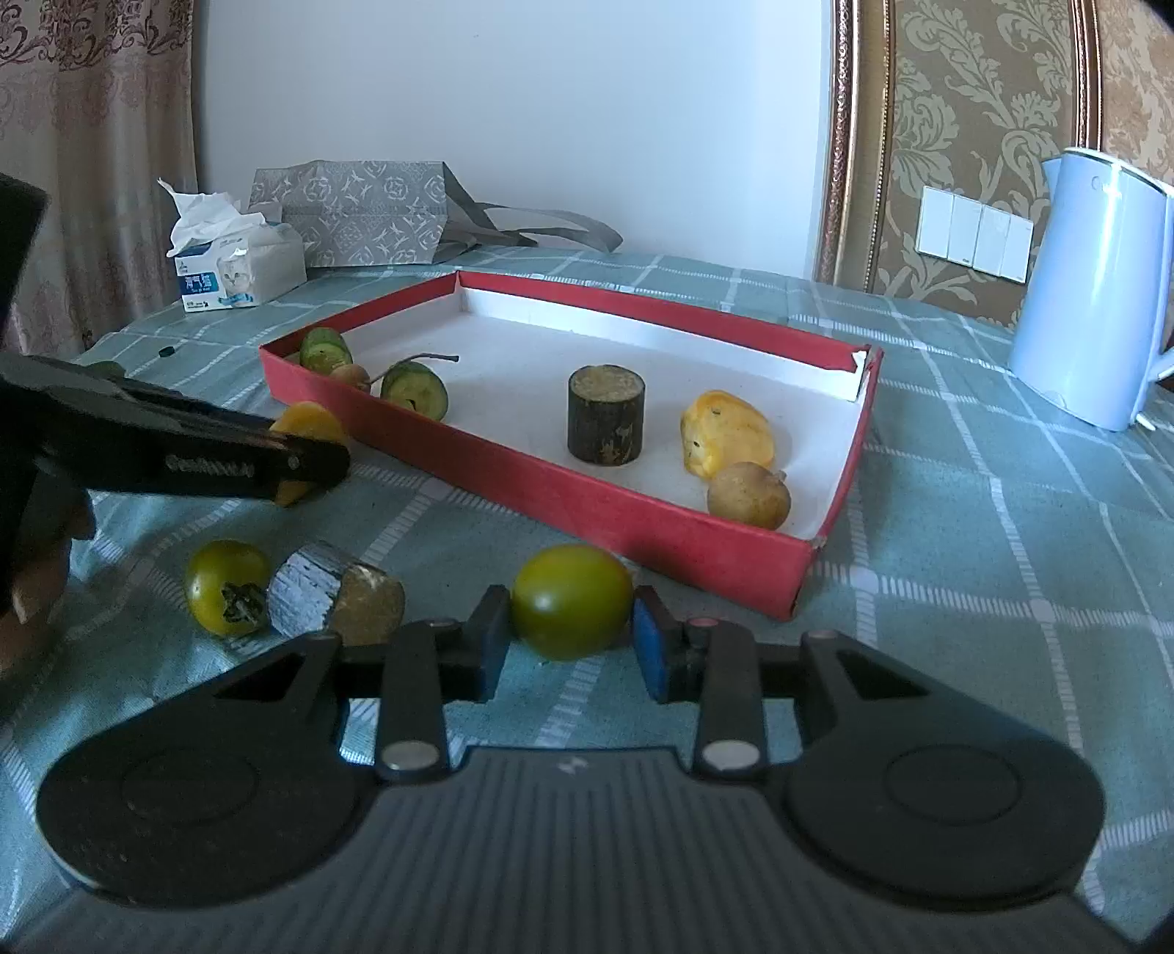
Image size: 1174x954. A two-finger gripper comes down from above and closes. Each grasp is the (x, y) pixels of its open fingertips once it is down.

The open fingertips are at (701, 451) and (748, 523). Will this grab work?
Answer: No

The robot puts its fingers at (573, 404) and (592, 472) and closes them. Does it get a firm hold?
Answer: Yes

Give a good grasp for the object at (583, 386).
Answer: [[547, 431], [663, 436]]

